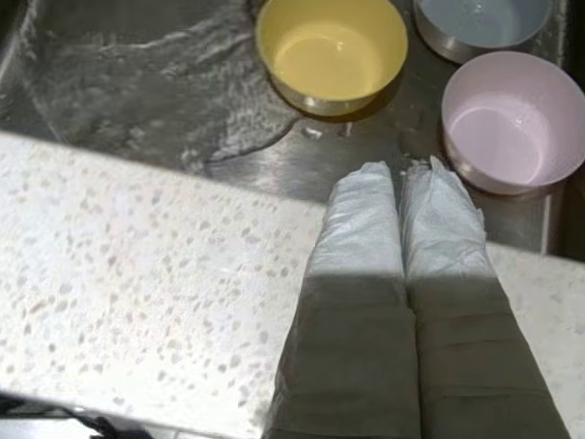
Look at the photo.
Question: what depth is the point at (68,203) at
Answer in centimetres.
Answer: 23.6 centimetres

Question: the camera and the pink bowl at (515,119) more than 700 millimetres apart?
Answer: no

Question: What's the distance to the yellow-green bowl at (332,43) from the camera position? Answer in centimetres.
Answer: 49.3 centimetres

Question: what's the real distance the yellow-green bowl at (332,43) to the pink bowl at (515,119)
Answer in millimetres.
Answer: 153 millimetres

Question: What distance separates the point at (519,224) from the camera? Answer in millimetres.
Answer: 437 millimetres

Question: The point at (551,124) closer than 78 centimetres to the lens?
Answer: yes

